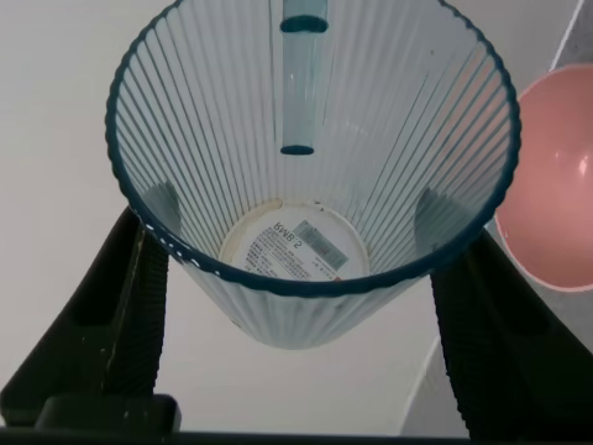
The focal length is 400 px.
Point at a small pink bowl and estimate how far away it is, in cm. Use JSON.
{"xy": [580, 223], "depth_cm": 30.9}
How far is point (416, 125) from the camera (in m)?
0.116
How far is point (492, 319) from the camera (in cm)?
8.0
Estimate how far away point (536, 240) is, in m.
0.318
